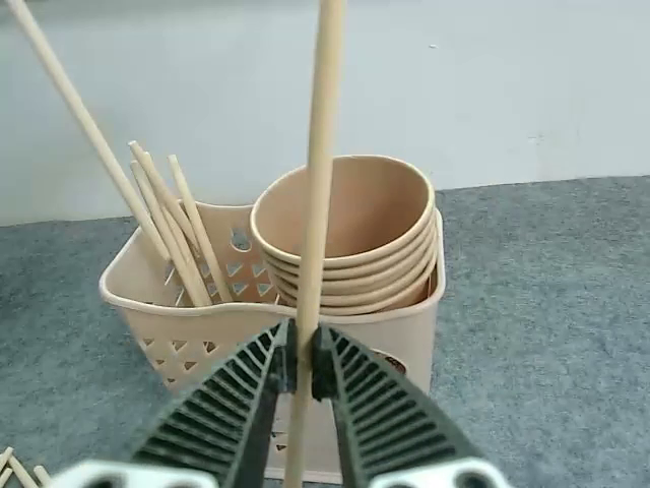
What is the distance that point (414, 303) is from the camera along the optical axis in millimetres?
182

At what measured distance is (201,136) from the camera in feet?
1.593

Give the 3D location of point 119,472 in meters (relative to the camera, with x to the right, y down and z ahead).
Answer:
(-0.034, 0.035, 0.071)

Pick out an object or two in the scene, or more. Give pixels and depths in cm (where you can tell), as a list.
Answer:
- cups (345, 218): 23.0 cm
- basket (133, 295)

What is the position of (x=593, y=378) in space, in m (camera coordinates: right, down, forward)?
(0.176, 0.092, 0.315)

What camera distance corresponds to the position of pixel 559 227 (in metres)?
0.448

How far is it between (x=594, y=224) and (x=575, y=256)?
0.058m

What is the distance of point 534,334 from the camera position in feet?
1.146

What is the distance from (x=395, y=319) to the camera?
174 mm

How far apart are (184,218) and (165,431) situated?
6.83 inches

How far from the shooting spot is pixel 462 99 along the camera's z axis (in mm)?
457

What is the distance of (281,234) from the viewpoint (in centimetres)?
20.7

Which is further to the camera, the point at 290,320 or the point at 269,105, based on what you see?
the point at 269,105

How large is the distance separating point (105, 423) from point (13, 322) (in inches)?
6.55

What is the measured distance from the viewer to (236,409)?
0.092 meters

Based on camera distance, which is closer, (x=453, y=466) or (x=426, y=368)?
(x=453, y=466)

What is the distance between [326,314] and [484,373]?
19.5 centimetres

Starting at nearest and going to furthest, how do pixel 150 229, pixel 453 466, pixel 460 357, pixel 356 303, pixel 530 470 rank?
pixel 453 466 → pixel 356 303 → pixel 150 229 → pixel 530 470 → pixel 460 357
